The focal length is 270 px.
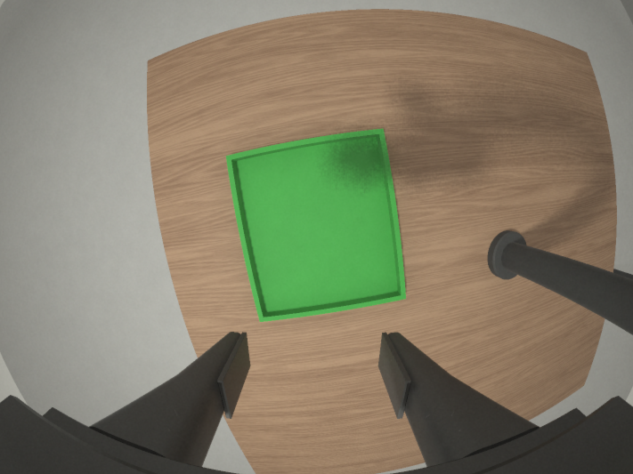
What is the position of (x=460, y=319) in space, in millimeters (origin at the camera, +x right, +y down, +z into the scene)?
(268, 154, 431)

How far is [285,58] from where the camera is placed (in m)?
0.37

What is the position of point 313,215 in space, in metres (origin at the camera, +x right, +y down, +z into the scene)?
(-0.004, -0.032, 0.403)

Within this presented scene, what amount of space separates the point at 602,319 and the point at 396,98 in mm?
868

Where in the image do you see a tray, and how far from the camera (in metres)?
(319,224), 0.405 metres

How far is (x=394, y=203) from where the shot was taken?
0.38m

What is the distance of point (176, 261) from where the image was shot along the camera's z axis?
1.378 feet

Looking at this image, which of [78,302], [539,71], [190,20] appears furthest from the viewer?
[78,302]

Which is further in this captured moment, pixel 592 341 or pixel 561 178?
pixel 592 341

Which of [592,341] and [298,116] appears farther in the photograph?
[592,341]

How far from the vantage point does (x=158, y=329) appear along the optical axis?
127.3 cm

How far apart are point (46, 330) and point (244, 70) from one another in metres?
2.59

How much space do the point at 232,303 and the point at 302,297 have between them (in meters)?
0.12

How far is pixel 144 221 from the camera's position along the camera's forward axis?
1184mm

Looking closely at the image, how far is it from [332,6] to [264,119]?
46.84 inches

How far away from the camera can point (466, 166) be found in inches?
15.40

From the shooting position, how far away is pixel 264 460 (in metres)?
0.49

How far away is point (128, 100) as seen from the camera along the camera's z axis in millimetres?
1086
